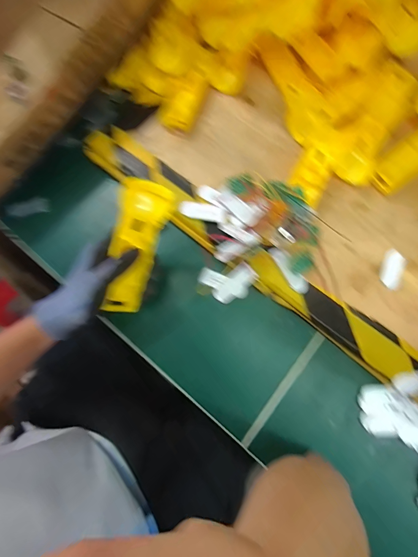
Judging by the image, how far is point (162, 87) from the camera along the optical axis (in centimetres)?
44.3

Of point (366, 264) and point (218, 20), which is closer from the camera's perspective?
point (366, 264)

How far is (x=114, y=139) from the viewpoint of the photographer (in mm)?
447

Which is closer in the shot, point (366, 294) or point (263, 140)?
point (366, 294)

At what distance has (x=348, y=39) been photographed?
0.390 meters

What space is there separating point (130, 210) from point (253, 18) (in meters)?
0.365

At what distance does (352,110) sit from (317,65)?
0.282 feet

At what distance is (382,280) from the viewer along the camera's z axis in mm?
372

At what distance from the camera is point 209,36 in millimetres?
446

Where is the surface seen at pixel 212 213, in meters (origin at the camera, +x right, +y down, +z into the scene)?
(0.006, -0.089, 0.406)

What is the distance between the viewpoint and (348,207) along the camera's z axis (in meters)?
0.390

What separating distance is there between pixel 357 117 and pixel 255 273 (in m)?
0.264

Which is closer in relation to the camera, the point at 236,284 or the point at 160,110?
the point at 236,284

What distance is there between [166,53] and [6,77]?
26.3 cm

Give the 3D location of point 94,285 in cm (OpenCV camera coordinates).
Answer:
(-12.2, 0.6, 33.7)

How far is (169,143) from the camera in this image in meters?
0.445

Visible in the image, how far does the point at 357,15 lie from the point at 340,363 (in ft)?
1.512

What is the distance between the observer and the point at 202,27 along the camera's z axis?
44.4 centimetres

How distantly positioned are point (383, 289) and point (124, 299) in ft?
1.058

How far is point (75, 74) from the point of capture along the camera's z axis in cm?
38.9

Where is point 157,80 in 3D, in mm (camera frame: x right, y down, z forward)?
(-76, -300, 444)
